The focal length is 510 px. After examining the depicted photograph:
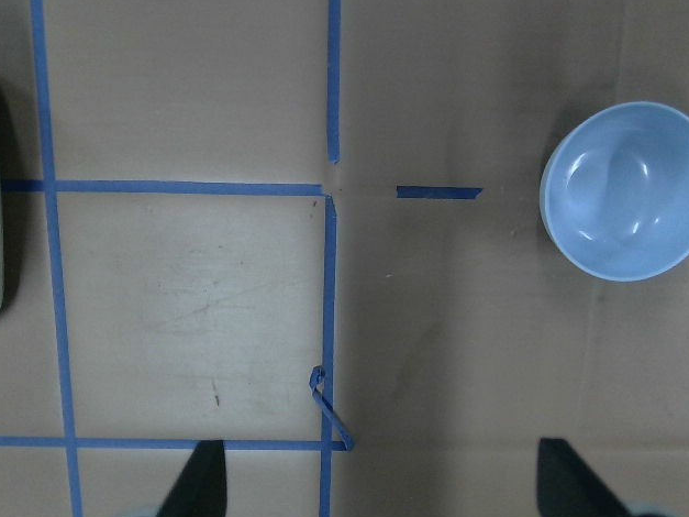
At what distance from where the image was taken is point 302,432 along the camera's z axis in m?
0.48

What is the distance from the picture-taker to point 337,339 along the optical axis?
1.520 feet

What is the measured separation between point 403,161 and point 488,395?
0.23 m

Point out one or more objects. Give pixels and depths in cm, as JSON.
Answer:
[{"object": "blue bowl", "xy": [618, 190], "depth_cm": 43.5}]

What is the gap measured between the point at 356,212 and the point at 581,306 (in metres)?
0.22

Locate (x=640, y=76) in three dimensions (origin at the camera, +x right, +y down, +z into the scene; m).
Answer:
(0.248, -0.153, 0.424)

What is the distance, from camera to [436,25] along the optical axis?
1.358ft

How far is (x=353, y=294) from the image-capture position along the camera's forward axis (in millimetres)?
455

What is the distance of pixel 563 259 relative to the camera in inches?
17.83

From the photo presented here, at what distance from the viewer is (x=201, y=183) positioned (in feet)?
1.43

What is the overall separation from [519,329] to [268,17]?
0.34 meters

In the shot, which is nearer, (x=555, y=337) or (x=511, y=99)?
(x=511, y=99)

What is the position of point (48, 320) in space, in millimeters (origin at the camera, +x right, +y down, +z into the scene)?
(-266, 56, 457)

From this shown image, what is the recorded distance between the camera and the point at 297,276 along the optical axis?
17.78 inches

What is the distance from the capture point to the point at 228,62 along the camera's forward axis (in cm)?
41.8

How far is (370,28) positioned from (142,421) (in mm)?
405

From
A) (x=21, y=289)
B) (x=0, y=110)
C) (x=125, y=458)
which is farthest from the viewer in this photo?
(x=125, y=458)

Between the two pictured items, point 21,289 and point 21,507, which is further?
point 21,507
